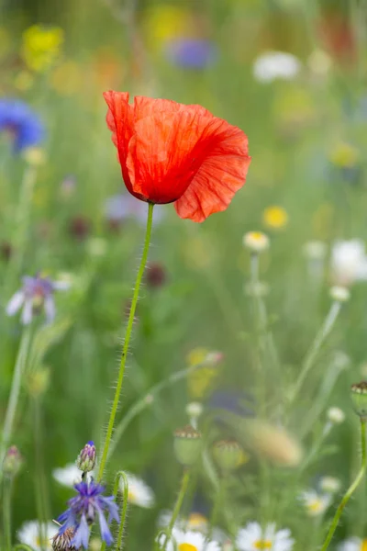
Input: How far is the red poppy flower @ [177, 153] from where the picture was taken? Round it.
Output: About 48 cm
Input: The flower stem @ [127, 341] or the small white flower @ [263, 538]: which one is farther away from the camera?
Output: The small white flower
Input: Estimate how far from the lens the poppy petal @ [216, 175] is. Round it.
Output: About 51 cm
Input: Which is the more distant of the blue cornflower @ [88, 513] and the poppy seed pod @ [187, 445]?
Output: The poppy seed pod
